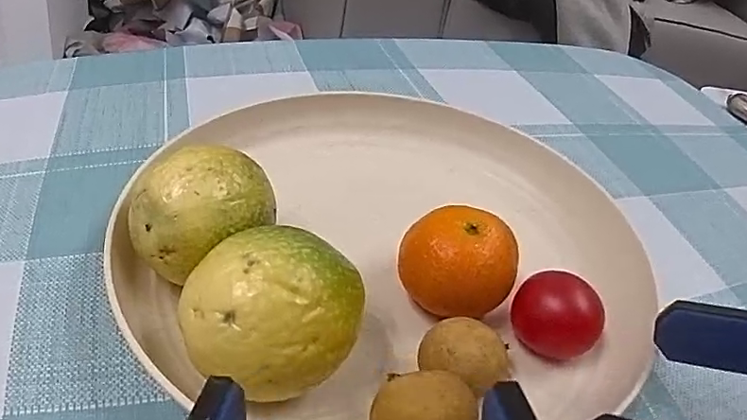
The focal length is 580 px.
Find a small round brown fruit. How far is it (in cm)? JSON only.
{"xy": [470, 350], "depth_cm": 16.1}
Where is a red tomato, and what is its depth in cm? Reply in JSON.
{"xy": [554, 311], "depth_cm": 17.9}
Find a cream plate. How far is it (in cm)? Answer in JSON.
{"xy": [355, 166], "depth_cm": 26.1}
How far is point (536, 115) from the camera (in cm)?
34.5
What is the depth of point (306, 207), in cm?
23.8
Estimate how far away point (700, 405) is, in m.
0.185
